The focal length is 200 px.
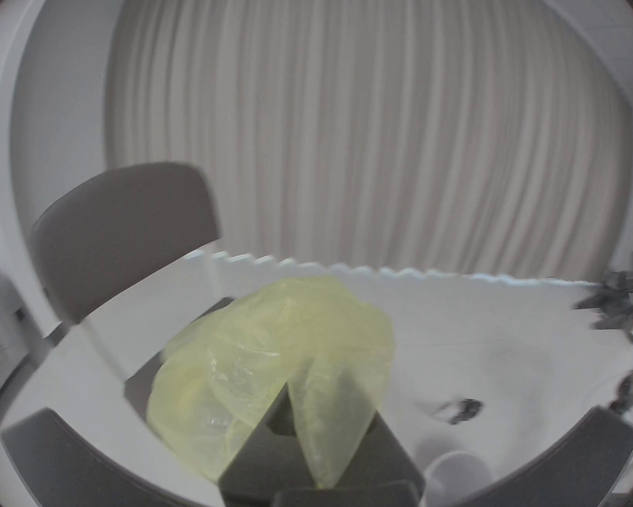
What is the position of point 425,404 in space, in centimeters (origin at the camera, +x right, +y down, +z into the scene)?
(44.5, 61.5, 63.5)

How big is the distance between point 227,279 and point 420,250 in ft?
4.84

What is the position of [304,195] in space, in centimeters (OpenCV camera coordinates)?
(-8.4, -39.6, 134.1)

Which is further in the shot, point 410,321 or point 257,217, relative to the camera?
point 257,217

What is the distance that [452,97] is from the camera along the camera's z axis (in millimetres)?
938

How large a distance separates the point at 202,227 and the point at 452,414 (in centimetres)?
105.4

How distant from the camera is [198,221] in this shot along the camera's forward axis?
41.2 cm

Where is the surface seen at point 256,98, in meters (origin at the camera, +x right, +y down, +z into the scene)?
(-0.390, -1.013, 1.083)

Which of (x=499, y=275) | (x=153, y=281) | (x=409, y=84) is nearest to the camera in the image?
(x=409, y=84)

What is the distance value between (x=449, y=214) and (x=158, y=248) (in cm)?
163.3

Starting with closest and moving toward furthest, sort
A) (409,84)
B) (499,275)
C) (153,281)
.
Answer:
(409,84)
(153,281)
(499,275)

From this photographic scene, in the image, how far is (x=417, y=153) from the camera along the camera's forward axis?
1.14 meters

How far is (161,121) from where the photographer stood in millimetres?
1138

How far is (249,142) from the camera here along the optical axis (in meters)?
1.22

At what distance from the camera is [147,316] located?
946 millimetres

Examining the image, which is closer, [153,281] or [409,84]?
[409,84]

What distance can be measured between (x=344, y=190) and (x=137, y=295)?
1623 mm

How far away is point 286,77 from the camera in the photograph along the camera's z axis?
1.00 meters

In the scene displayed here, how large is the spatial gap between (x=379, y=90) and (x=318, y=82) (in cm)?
37.6

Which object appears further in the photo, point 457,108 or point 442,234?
point 442,234

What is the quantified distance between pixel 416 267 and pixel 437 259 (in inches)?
7.53

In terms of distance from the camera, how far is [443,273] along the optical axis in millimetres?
1524

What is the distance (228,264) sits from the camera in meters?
1.56
